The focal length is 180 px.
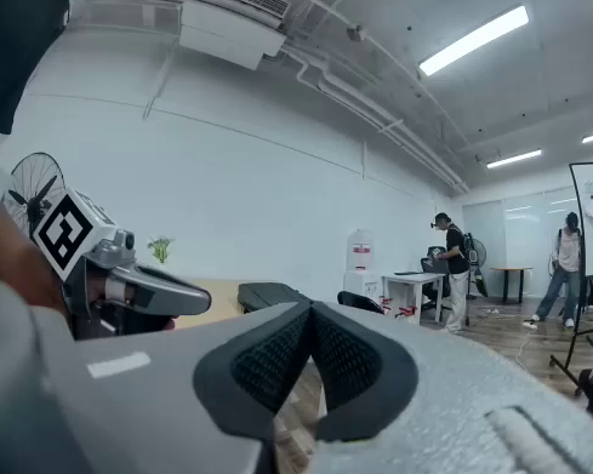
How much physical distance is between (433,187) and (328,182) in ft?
9.325

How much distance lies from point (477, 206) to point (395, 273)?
9.825ft

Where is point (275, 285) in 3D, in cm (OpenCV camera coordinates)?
(-12.3, 28.7, 108.1)

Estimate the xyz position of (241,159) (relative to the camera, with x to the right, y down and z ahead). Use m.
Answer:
(-0.508, -0.696, 1.550)

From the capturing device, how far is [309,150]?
1.861m

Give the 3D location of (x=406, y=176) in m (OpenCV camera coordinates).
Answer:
(1.889, -1.005, 2.697)

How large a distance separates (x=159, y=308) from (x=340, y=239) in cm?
195.3

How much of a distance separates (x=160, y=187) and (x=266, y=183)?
90.5cm

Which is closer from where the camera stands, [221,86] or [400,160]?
[221,86]

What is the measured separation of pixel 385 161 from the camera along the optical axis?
2.440 metres

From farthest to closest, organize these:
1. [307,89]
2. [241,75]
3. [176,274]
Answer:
[307,89] → [241,75] → [176,274]

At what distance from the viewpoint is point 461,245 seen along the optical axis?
1.737 m

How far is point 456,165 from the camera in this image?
313.2 cm

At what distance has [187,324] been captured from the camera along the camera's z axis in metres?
0.624

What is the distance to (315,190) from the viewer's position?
1880 mm

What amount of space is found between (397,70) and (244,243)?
116.81 inches

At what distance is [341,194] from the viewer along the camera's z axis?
203.4 cm

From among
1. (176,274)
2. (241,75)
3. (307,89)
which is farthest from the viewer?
(307,89)

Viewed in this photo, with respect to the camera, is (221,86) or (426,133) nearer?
(221,86)

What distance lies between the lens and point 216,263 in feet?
4.808

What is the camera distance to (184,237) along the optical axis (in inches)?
53.45

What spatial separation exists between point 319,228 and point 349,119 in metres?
1.641

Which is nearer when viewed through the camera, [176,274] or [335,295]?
[176,274]
